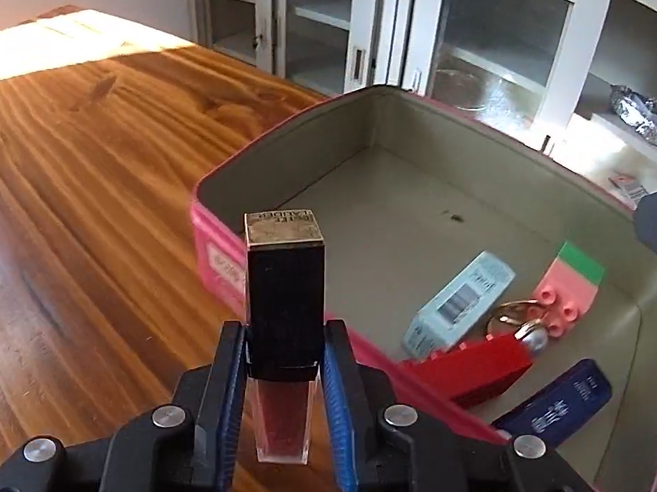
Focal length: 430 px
Input: nearer the camera? the lip gloss tube or the counter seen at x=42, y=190
Output: the lip gloss tube
Input: What would you say the width of the lip gloss tube is? A rough figure will do.
Output: 0.02 m
Input: Depth to the pink tin, please. A rough figure will do.
Output: 0.20 m
